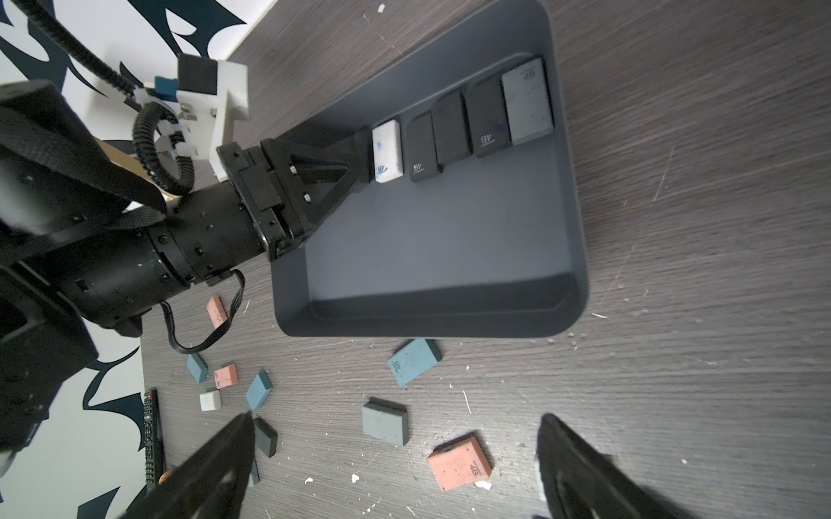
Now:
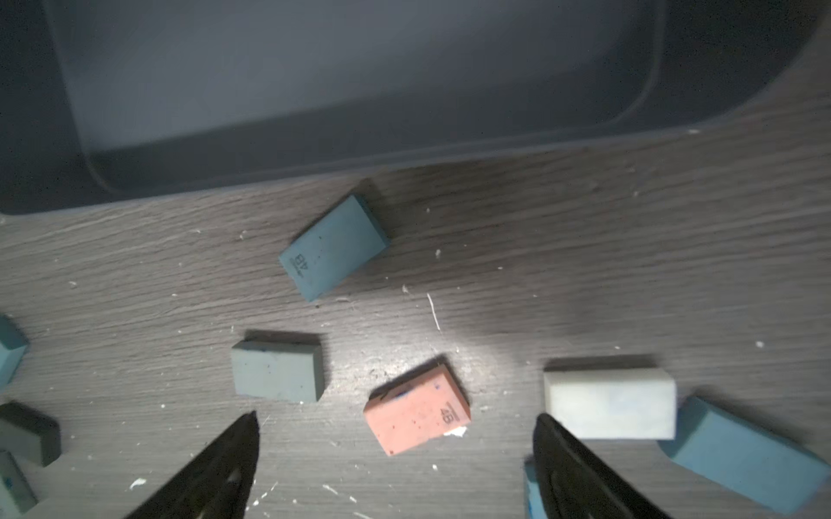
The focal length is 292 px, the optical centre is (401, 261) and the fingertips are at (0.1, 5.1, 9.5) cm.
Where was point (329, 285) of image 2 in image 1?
[411, 379]
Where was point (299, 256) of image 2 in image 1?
[396, 362]
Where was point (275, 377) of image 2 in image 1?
[383, 427]
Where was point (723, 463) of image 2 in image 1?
out of view
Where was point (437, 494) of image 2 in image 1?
out of view
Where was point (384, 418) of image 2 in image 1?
[438, 464]
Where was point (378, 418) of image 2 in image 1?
[436, 463]
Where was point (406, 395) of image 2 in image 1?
[450, 451]
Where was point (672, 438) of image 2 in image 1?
out of view
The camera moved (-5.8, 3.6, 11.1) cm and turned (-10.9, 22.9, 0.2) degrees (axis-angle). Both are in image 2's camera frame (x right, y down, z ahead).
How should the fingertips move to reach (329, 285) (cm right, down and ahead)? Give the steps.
Same point in image 1: (411, 379)
Lens distortion: small, but non-square pixels can throw off triangulation
Depth by eye ≈ 13.2 cm
Right of the camera = (x − centre x) × depth ÷ focal length = (329 − 401) × 13.2 ÷ 292 = -3.3 cm
Down from the camera = (y − centre y) × depth ÷ focal length = (285 − 261) × 13.2 ÷ 292 = 1.1 cm
Offset = (right, down, depth) − fingertips = (-3.3, 1.1, 13.2) − (0.1, 5.1, 9.5) = (-3.4, -4.0, 3.7) cm
Between the fingers? no
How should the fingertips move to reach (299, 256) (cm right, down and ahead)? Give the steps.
Same point in image 1: (396, 362)
Lens distortion: small, but non-square pixels can throw off triangulation
Depth by eye ≈ 13.0 cm
Right of the camera = (x − centre x) × depth ÷ focal length = (299 − 401) × 13.0 ÷ 292 = -4.5 cm
Down from the camera = (y − centre y) × depth ÷ focal length = (256 − 261) × 13.0 ÷ 292 = -0.2 cm
Offset = (right, down, depth) − fingertips = (-4.5, -0.2, 13.0) − (0.1, 5.1, 9.5) = (-4.6, -5.3, 3.5) cm
Between the fingers? no
